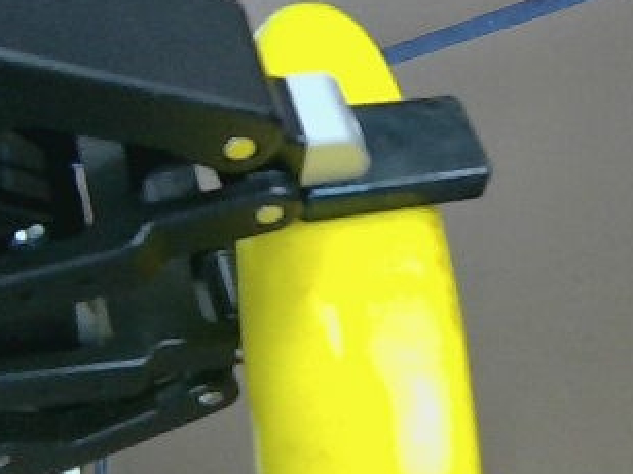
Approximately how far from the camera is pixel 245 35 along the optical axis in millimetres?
158

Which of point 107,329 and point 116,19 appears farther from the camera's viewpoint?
point 107,329

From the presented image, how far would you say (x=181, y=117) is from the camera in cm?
14.6

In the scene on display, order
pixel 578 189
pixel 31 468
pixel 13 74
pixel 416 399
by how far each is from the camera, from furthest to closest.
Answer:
pixel 578 189
pixel 31 468
pixel 416 399
pixel 13 74

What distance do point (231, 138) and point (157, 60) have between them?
16 millimetres

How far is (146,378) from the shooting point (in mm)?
187

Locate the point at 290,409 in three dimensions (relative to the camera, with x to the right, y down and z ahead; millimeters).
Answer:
(-4, 31, 171)

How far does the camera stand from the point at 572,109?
0.39 m

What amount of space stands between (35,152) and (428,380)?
0.251 ft

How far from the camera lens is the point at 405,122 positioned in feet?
0.57

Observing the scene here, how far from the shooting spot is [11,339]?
17.8cm

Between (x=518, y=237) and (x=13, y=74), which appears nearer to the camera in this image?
(x=13, y=74)

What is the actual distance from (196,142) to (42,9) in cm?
2.9

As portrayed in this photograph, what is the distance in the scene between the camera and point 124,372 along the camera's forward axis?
0.18 meters

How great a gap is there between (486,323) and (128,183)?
0.853 feet

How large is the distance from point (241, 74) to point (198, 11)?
0.043ft

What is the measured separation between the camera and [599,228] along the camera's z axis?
37.3 cm

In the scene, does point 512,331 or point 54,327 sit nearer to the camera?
point 54,327

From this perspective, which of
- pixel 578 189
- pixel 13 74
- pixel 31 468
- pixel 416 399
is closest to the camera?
pixel 13 74

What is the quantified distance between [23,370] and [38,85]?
0.06 m

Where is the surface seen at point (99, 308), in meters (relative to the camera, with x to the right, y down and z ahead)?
(-0.040, 0.013, 0.186)

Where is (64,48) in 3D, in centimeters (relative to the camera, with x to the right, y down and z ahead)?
(-3.4, -2.6, 13.7)

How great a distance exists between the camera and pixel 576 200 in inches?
15.00
